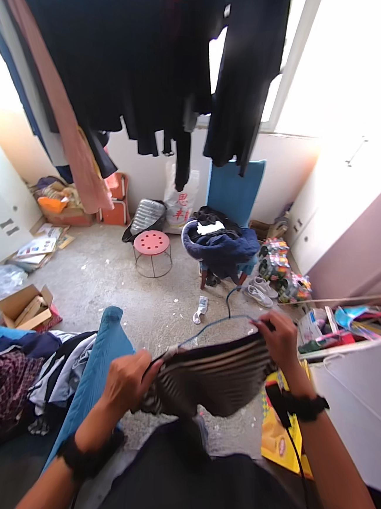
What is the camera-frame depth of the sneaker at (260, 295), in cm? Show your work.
Opposite edges: (245, 287), (272, 307)
Physical size parallel to the image plane ≈ 31.4 cm
Apparent size = sqrt((272 - 245)^2 + (307 - 287)^2) = 34 px
Focal length ≈ 180 px
Depth = focal length * physical size / apparent size = 180 * 31.4 / 34 = 166.2 cm
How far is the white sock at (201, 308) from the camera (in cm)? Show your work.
Opposite edges: (205, 296), (196, 324)
Physical size parallel to the image plane ≈ 25.5 cm
Apparent size = sqrt((205 - 196)^2 + (324 - 296)^2) = 29 px
Depth = focal length * physical size / apparent size = 180 * 25.5 / 29 = 158.3 cm
